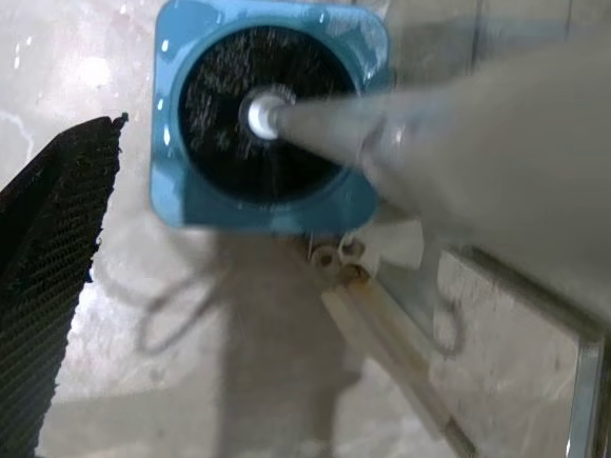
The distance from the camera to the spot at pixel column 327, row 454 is 0.532 meters.
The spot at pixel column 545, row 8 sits 0.472 meters from the camera.
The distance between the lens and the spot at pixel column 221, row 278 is 0.495 meters.
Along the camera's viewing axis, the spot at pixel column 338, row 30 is 0.297 meters out.
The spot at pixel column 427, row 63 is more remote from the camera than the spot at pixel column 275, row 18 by 0.172 meters.
